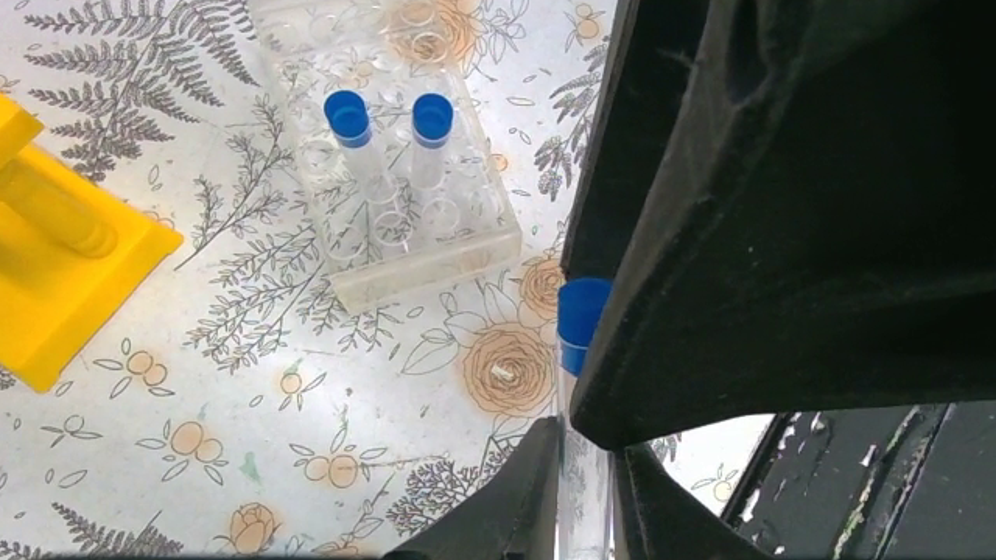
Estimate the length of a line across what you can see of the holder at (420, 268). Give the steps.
True size: about 8.2 cm
Edge pixels: (298, 159), (471, 101)
Apparent size = sqrt((471 - 298)^2 + (159 - 101)^2) = 182 px
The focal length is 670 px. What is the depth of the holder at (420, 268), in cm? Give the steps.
Depth = focal length * true size / apparent size = 670 * 8.2 / 182 = 30.2 cm
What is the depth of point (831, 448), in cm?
29.6
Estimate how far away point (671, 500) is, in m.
0.097
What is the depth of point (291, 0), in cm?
31.4
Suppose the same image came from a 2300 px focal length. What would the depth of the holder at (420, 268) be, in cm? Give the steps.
Depth = focal length * true size / apparent size = 2300 * 8.2 / 182 = 103.6 cm
